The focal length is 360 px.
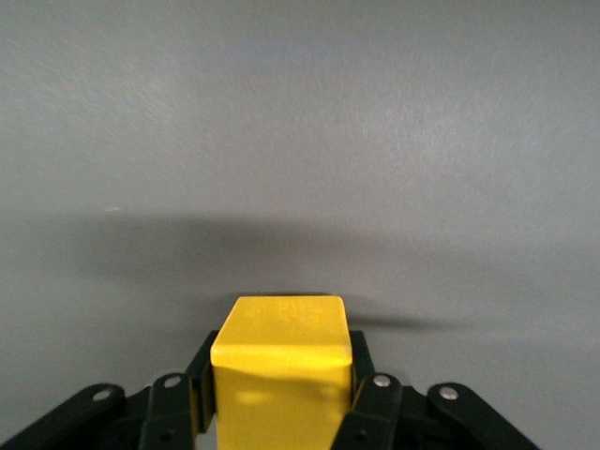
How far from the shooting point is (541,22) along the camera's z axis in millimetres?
159

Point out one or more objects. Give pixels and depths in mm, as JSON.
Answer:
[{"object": "counter", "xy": [300, 141], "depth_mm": 170}]

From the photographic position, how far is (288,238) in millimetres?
177

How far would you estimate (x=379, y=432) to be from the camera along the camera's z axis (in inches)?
3.36

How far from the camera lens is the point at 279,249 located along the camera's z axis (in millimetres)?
177

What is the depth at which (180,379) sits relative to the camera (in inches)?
4.67

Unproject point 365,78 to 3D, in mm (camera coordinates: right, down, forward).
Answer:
(29, -68, 165)

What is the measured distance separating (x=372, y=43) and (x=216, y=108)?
77mm

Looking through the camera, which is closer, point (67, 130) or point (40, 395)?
point (67, 130)

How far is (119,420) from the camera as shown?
4.09 inches

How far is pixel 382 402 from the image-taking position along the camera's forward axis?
0.343ft

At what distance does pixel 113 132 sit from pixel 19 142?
47 millimetres

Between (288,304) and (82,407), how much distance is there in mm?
85

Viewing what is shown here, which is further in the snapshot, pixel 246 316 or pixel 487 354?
pixel 487 354

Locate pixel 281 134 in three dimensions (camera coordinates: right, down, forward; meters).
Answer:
(-0.010, -0.043, 0.169)

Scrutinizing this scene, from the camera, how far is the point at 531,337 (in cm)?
18.1

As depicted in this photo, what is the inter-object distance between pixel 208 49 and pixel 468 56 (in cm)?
11.8

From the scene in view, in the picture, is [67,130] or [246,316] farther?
[67,130]
